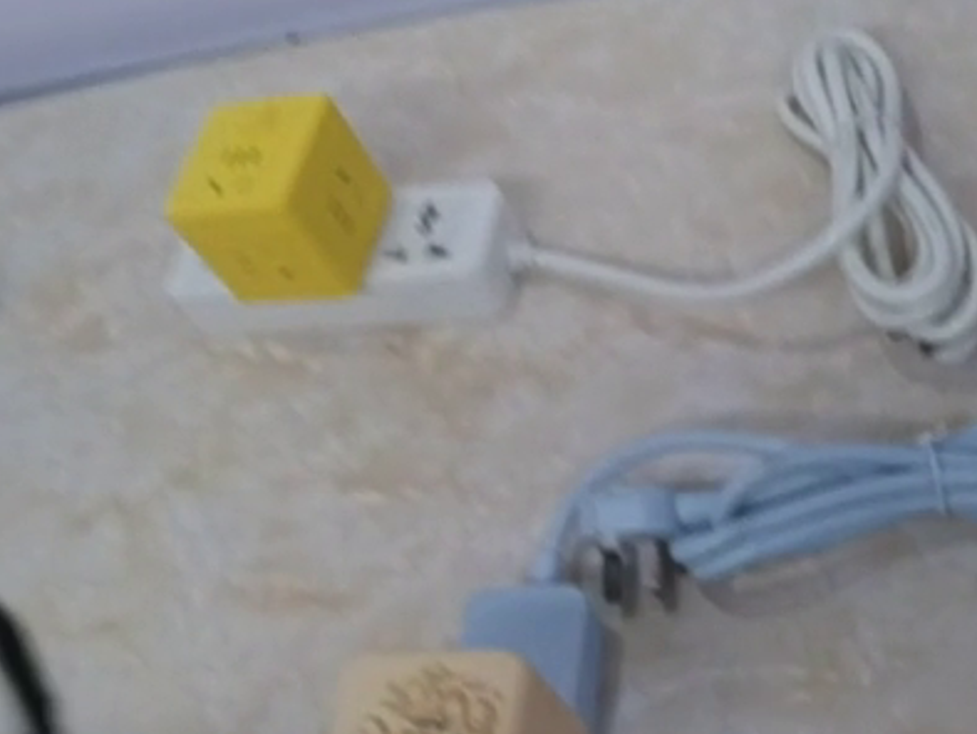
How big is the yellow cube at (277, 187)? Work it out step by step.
Actual span ≈ 8.1 cm
Endpoints: (273, 99), (284, 299)
Apparent span = sqrt((284 - 273)^2 + (299 - 99)^2) = 200 px
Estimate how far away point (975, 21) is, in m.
0.53
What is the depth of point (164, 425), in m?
0.54
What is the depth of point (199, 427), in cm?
53.2
